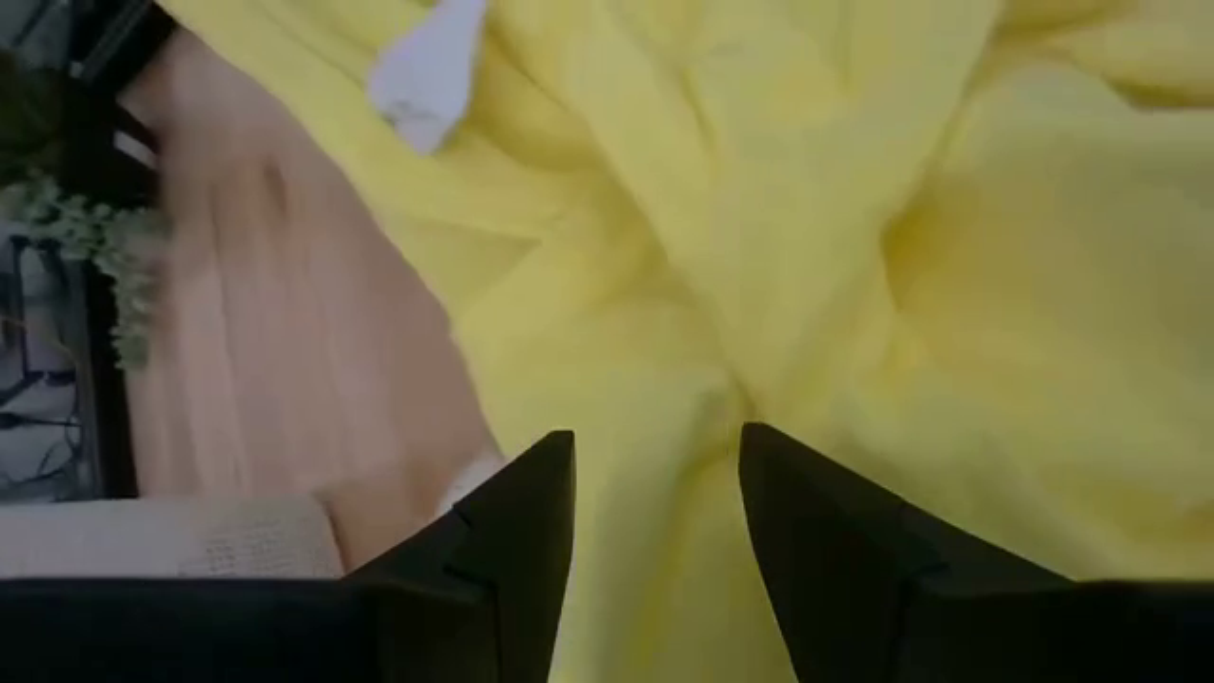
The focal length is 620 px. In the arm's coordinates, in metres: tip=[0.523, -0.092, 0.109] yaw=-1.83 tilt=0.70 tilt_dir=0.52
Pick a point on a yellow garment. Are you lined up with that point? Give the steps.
Yellow garment: pixel (824, 217)
Spot straight below the gripper: (802, 441)
Offset right in the image: about 0.018 m
Offset up in the image: about 0.057 m
Image right, in the arm's axes = (cos(yaw), sin(yaw)) = (cos(-1.83), sin(-1.83)) = (-0.256, -0.967)
Image up, in the arm's axes = (-sin(yaw), cos(yaw)) = (0.967, -0.256)
Move = offset right * image right + offset up * image up = 0.018 * (-0.256, -0.967) + 0.057 * (0.967, -0.256) = (0.051, -0.032) m
Target = tip + move = (0.523, -0.092) + (0.051, -0.032) = (0.574, -0.124) m
Length of the move = sqrt(0.051^2 + (-0.032)^2) = 0.060 m
Lined up (within 0.02 m)? 0.060 >= 0.02, so no
